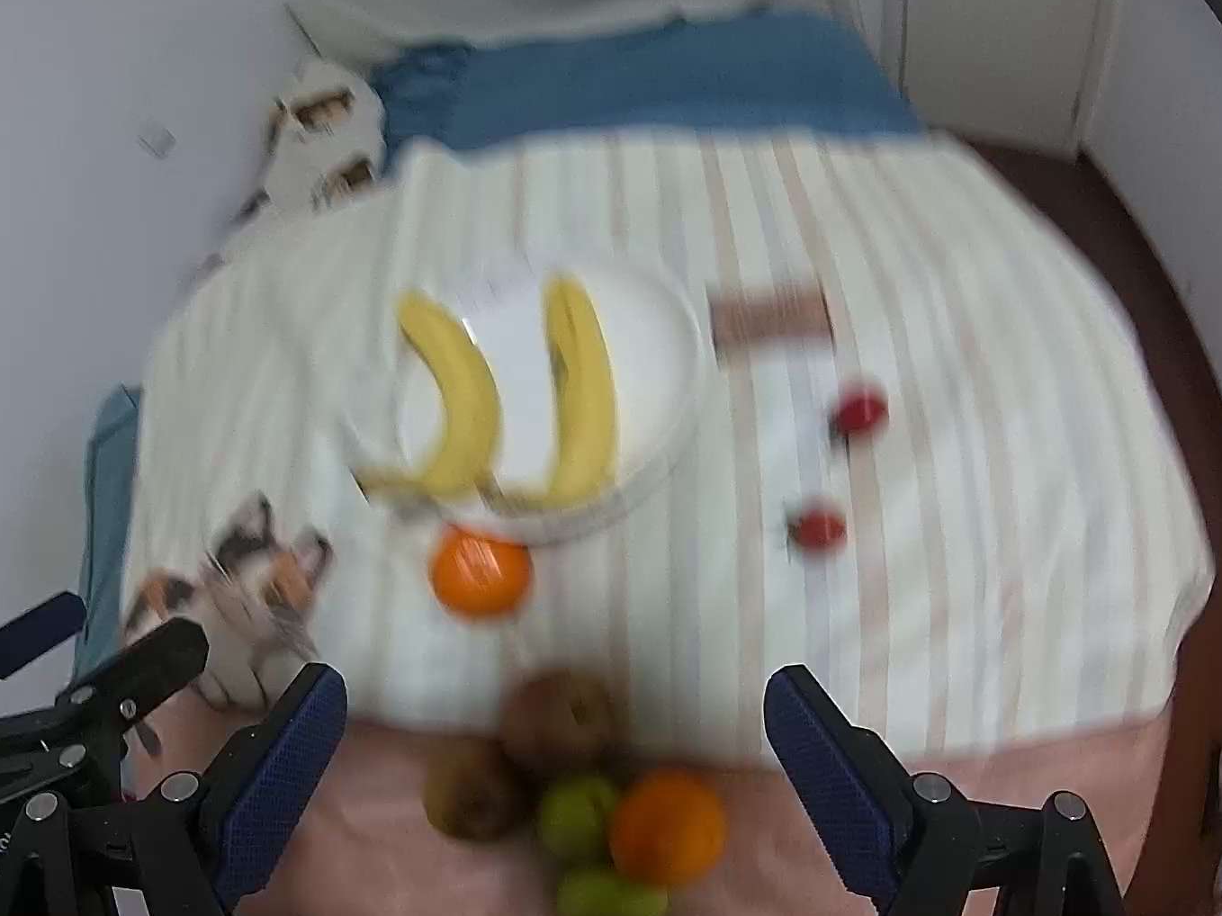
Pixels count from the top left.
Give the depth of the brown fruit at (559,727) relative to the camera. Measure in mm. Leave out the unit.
269
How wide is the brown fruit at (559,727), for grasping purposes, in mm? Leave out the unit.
65
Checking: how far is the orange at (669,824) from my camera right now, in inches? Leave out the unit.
9.0
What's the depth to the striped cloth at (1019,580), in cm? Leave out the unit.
20.5
